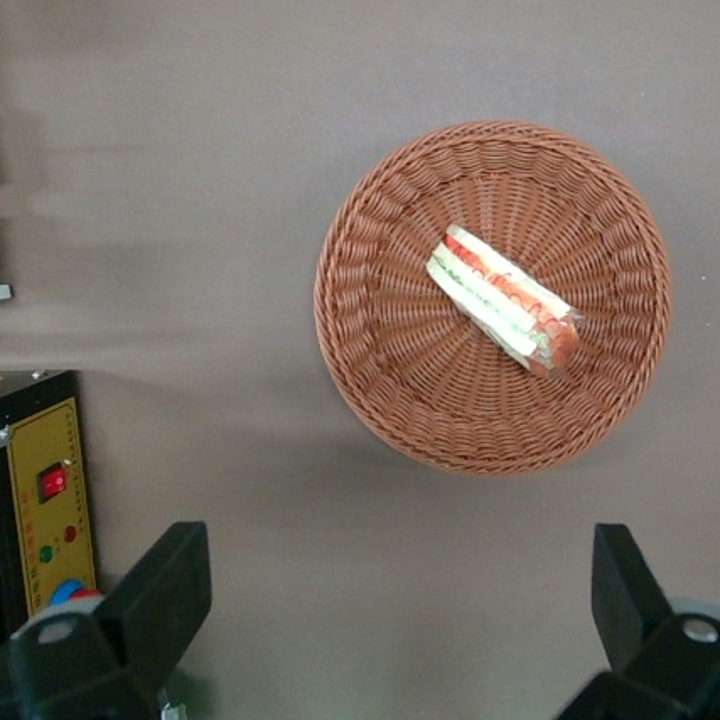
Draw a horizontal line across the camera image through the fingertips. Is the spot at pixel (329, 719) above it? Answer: nope
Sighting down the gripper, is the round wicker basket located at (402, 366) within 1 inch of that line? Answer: nope
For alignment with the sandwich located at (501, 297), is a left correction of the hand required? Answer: nope
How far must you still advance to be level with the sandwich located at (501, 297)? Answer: around 32.7 centimetres
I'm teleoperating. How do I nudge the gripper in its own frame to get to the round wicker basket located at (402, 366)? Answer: left 3.3 centimetres, down 5.6 centimetres and forward 42.2 centimetres
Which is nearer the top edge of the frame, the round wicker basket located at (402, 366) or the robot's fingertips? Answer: the round wicker basket located at (402, 366)
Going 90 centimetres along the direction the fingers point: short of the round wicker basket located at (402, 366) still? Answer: nope
